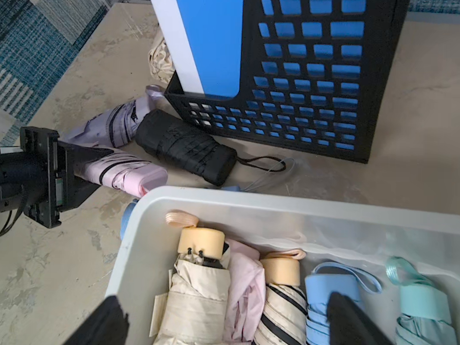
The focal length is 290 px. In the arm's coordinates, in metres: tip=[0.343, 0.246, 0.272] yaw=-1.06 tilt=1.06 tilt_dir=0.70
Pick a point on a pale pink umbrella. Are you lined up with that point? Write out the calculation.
Pale pink umbrella: pixel (243, 286)
Where the gripper would land if lowered straight down: (298, 335)
Gap right in the picture ≈ -0.044 m
Gap up in the picture ≈ 0.036 m
Picture right, in the arm's axes = (cos(yaw), sin(yaw)) = (cos(-1.06), sin(-1.06)) = (0.489, -0.872)
Picture up, in the arm's axes = (-sin(yaw), cos(yaw)) = (0.872, 0.489)
Move = gap right · picture right + gap up · picture up = -0.044 · (0.489, -0.872) + 0.036 · (0.872, 0.489) = (0.010, 0.056) m
Goal = tip + move = (0.343, 0.246) + (0.010, 0.056) = (0.353, 0.302) m
Distance to move = √(0.010² + 0.056²) = 0.057 m
Lined up (within 0.02 m)? 0.057 ≥ 0.02, so no
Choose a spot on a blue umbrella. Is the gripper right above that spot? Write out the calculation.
Blue umbrella: pixel (315, 318)
Where the gripper would land if lowered straight down: (298, 335)
Gap right in the picture ≈ 0.017 m
Gap up in the picture ≈ 0.012 m
Picture right, in the arm's axes = (cos(yaw), sin(yaw)) = (cos(-1.06), sin(-1.06)) = (0.489, -0.872)
Picture up, in the arm's axes = (-sin(yaw), cos(yaw)) = (0.872, 0.489)
Move = gap right · picture right + gap up · picture up = 0.017 · (0.489, -0.872) + 0.012 · (0.872, 0.489) = (0.019, -0.009) m
Goal = tip + move = (0.343, 0.246) + (0.019, -0.009) = (0.362, 0.237) m
Distance to move = √(0.019² + (-0.009)²) = 0.021 m
Lined up (within 0.02 m)? 0.021 ≥ 0.02, so no
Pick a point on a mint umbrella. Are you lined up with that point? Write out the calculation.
Mint umbrella: pixel (424, 318)
Where the gripper would land if lowered straight down: (298, 335)
Gap right in the picture ≈ 0.101 m
Gap up in the picture ≈ 0.011 m
Picture right, in the arm's axes = (cos(yaw), sin(yaw)) = (cos(-1.06), sin(-1.06)) = (0.489, -0.872)
Picture up, in the arm's axes = (-sin(yaw), cos(yaw)) = (0.872, 0.489)
Move = gap right · picture right + gap up · picture up = 0.101 · (0.489, -0.872) + 0.011 · (0.872, 0.489) = (0.059, -0.083) m
Goal = tip + move = (0.343, 0.246) + (0.059, -0.083) = (0.402, 0.163) m
Distance to move = √(0.059² + (-0.083)²) = 0.102 m
Lined up (within 0.02 m)? 0.102 ≥ 0.02, so no
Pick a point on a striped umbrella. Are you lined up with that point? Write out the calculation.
Striped umbrella: pixel (282, 322)
Where the gripper would land if lowered straight down: (298, 335)
Gap right in the picture ≈ -0.014 m
Gap up in the picture ≈ 0.010 m
Picture right, in the arm's axes = (cos(yaw), sin(yaw)) = (cos(-1.06), sin(-1.06)) = (0.489, -0.872)
Picture up, in the arm's axes = (-sin(yaw), cos(yaw)) = (0.872, 0.489)
Move = gap right · picture right + gap up · picture up = -0.014 · (0.489, -0.872) + 0.010 · (0.872, 0.489) = (0.002, 0.017) m
Goal = tip + move = (0.343, 0.246) + (0.002, 0.017) = (0.345, 0.263) m
Distance to move = √(0.002² + 0.017²) = 0.017 m
Lined up (within 0.02 m)? 0.017 < 0.02, so yes
